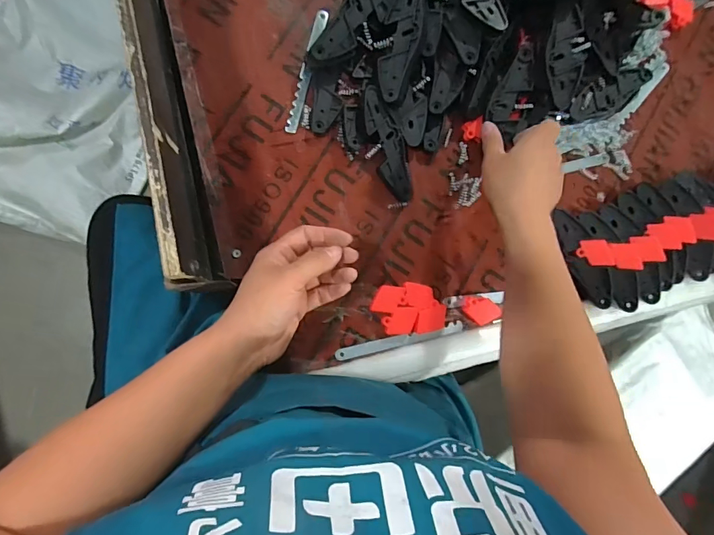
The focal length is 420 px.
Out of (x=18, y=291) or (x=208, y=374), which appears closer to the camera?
(x=208, y=374)

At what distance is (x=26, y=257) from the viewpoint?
3.573ft

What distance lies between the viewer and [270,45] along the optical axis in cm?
47.1

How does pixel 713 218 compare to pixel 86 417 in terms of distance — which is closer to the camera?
pixel 86 417

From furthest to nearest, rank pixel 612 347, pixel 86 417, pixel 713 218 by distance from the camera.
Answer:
1. pixel 612 347
2. pixel 713 218
3. pixel 86 417

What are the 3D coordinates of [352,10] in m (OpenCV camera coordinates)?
(-0.006, -0.274, 0.451)

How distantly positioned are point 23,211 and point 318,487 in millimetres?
1159

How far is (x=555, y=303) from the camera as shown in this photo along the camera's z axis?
1.225 ft

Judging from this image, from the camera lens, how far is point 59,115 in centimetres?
99.6

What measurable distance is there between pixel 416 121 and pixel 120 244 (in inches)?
14.30

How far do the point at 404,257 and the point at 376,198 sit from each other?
75 mm

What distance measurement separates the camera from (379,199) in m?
0.487

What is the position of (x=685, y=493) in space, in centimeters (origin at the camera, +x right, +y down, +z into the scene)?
(97.7, 67.4, 130.4)

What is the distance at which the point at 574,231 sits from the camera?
1.692 ft

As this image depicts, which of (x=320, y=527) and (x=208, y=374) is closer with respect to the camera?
(x=320, y=527)

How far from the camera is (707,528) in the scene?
49.01 inches

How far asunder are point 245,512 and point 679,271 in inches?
22.37

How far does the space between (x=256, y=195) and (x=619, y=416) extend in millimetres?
390

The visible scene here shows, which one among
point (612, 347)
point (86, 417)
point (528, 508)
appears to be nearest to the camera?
point (528, 508)

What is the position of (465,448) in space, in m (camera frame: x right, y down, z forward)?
(0.065, 0.110, 0.259)

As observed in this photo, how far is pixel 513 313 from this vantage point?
1.287ft

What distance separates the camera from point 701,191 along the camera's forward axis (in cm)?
54.0

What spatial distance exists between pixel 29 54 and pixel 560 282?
4.248 ft
